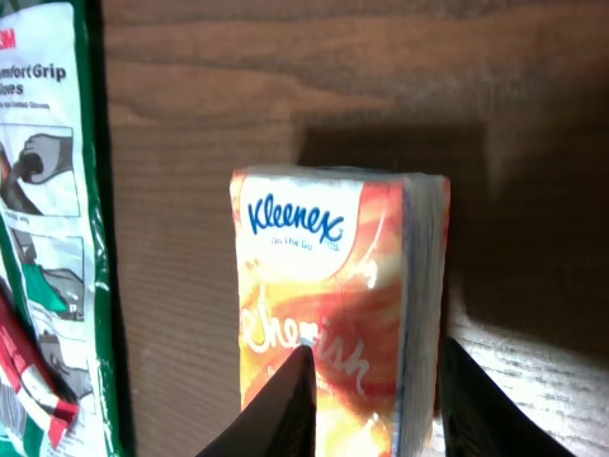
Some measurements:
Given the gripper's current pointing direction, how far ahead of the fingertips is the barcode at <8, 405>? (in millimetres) ~103 millimetres.
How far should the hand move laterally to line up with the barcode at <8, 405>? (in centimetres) Left by 21.3 centimetres.
